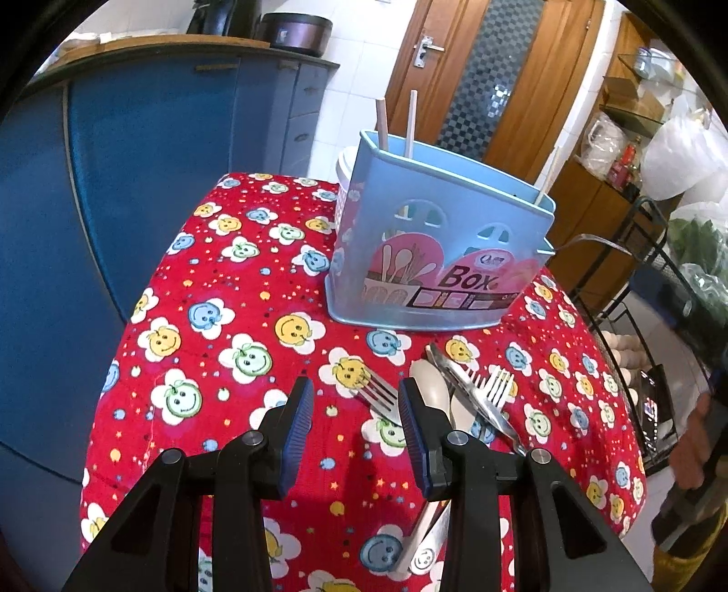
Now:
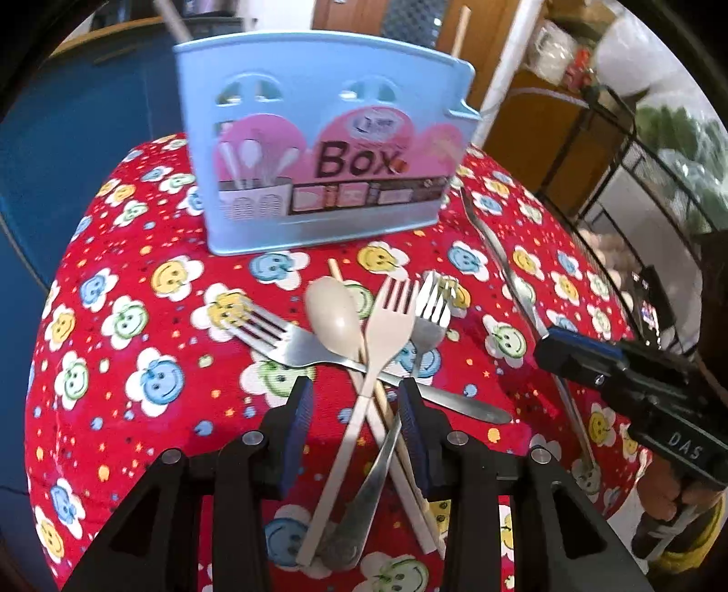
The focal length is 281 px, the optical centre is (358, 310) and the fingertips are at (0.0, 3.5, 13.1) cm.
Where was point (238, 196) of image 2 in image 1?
[378, 285]
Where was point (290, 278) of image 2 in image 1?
[398, 355]
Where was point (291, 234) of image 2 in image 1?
[401, 319]
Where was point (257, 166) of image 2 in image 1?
[403, 269]
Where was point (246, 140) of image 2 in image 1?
[404, 249]
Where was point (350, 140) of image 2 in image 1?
[472, 267]
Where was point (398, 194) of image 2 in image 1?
[483, 303]
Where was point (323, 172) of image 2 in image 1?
[445, 283]
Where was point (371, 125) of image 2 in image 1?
[490, 259]
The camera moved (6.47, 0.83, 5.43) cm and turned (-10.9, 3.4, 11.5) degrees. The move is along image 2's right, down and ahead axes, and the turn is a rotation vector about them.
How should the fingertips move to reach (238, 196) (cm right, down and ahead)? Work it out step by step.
Match in image 1: (378, 285)
Lens distortion: too large to triangulate
Depth ≈ 14.3 cm
Right of the camera ≈ -7.0 cm
Down from the camera ≈ -6.6 cm
Offset = (right, down, depth) − fingertips = (-7.0, -6.6, 14.3) − (0.0, 3.5, 13.1) = (-7.0, -10.1, 1.2) cm
Between the fingers? no
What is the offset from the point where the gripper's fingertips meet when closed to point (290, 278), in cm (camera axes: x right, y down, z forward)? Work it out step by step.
Match in image 1: (398, 355)
Lens distortion: small
Without the rotation = (398, 355) rotated by (10.9, -3.4, -11.5) degrees = (384, 294)
Disparity in x = 384 − 290 = 94 px
Pixels from centre = 384 − 358 = 26 px
Depth = (focal length × move right − pixels from centre × move ahead) ÷ disparity = (281 × 6.47 − 26 × 5.43) ÷ 94 = (1818.07 − 141.18) ÷ 94 = 1676.89 ÷ 94 = 17.8 cm
Right of the camera ≈ -4.5 cm
Down from the camera ≈ -2.1 cm
Offset = (right, down, depth) − fingertips = (-4.5, -2.1, 17.8) − (0.0, 3.5, 13.1) = (-4.5, -5.6, 4.7) cm
Between the fingers? no
